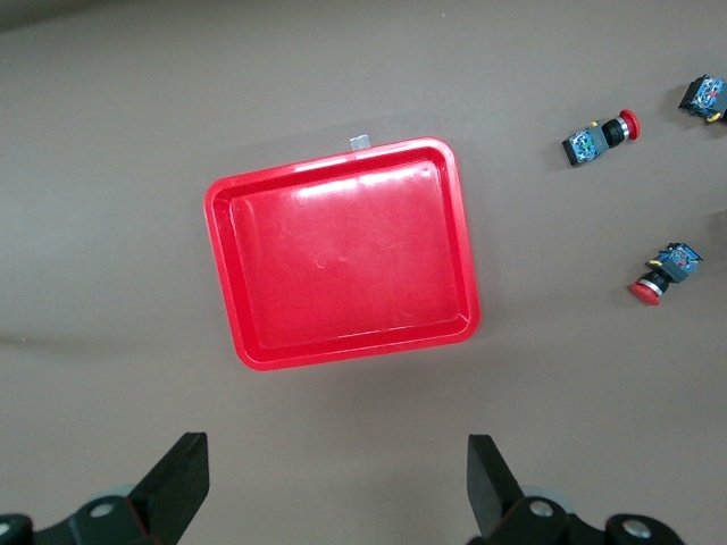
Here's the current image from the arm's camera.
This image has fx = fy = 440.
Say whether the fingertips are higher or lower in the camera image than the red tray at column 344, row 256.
lower
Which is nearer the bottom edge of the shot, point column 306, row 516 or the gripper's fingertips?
point column 306, row 516
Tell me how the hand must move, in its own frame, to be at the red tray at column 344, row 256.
2.0 cm to the left, 5.3 cm up, 43.6 cm forward
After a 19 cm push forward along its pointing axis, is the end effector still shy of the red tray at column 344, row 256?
yes
